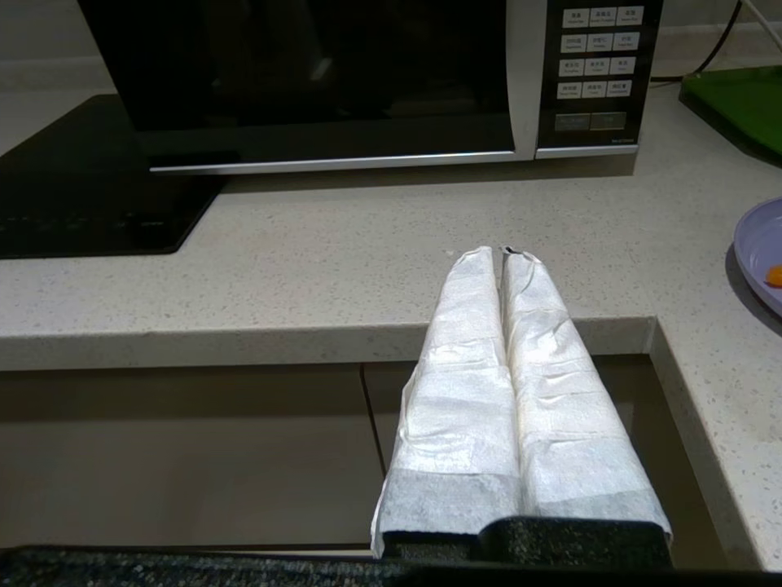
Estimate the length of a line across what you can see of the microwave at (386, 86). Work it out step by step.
Real span: about 47.2 cm
Endpoints: (116, 86), (647, 86)
Apparent span = 647 - 116 = 531 px
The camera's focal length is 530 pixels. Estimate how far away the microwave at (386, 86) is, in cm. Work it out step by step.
Distance = focal length * real span / apparent span = 530 * 47.2 / 531 = 47.1 cm
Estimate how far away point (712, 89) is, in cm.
66.1
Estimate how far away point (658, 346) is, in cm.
36.1
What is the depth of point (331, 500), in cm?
56.0
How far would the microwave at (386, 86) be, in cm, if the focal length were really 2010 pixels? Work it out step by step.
Distance = focal length * real span / apparent span = 2010 * 47.2 / 531 = 178.7 cm
